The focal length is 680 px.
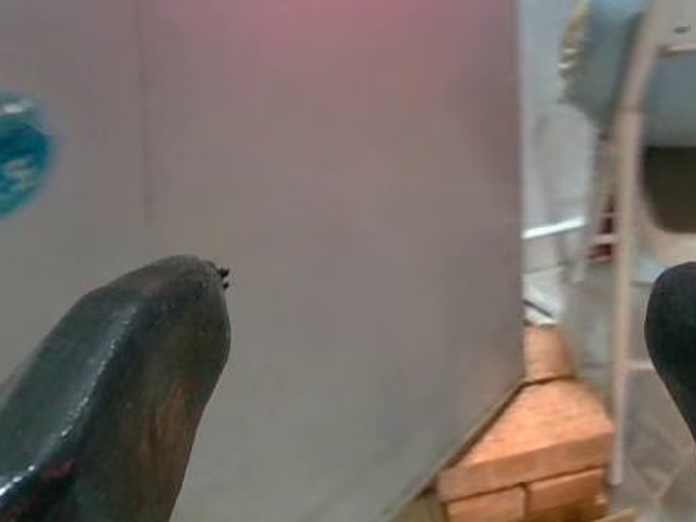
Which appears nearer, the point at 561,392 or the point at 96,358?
the point at 96,358

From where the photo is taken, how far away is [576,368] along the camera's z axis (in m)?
0.834

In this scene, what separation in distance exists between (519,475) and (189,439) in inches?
29.86

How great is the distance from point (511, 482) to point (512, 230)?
308mm

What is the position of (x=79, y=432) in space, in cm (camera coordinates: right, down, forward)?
(-2.4, 1.5, 6.3)

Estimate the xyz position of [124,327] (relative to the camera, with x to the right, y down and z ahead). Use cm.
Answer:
(-2.3, 0.7, 7.3)

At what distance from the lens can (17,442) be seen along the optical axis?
0.061m

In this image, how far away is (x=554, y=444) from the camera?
2.512 ft

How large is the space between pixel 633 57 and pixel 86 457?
0.654m

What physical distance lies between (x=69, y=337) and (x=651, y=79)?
689 millimetres

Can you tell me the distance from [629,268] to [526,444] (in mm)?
233

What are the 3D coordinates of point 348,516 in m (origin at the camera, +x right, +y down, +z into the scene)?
(0.002, 0.260, 0.703)

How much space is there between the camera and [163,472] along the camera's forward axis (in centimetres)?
8.2

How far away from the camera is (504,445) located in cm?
77.9

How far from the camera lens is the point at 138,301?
7.8 cm

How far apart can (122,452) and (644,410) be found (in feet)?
3.382

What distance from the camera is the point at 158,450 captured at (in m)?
0.079

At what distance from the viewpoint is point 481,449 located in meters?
0.781

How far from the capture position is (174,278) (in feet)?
0.286
